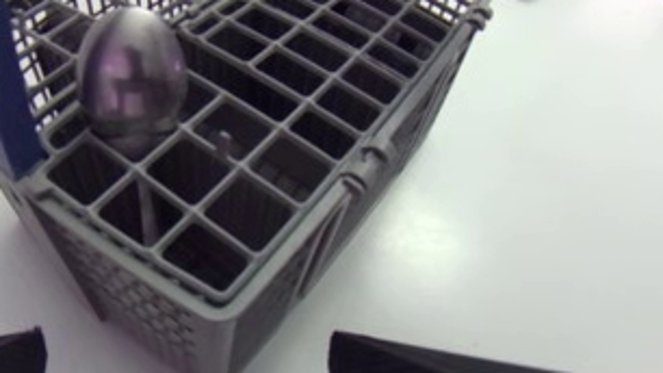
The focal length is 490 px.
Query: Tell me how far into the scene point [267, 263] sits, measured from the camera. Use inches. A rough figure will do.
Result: Depth: 4 inches.
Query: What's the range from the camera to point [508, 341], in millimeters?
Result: That's 244 millimeters.
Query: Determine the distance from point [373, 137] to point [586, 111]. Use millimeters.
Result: Somewhere around 320 millimeters.
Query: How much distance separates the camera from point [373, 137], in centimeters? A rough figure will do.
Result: Close to 14 centimeters.
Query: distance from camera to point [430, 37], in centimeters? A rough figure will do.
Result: I'd say 18 centimeters.
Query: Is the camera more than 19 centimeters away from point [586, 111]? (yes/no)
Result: Yes.
